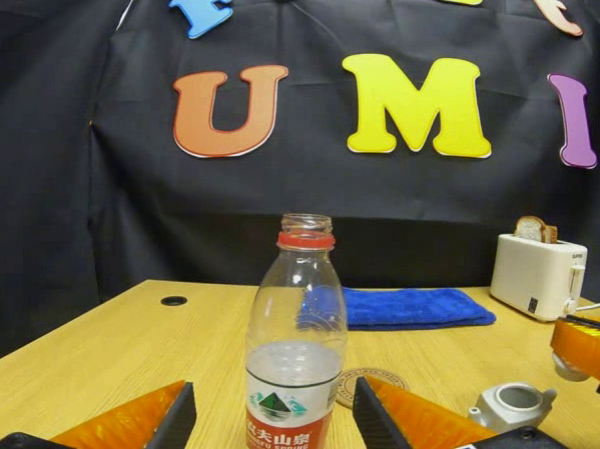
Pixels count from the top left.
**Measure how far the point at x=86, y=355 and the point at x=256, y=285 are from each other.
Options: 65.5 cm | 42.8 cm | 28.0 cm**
42.8 cm

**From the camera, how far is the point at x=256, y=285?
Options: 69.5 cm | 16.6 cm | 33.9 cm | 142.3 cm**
69.5 cm

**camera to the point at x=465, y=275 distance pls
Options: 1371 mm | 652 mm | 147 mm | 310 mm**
652 mm

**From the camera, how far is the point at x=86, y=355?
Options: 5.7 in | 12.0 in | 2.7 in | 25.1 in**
12.0 in

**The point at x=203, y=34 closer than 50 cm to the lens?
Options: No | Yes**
No

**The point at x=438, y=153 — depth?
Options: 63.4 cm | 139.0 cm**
63.4 cm

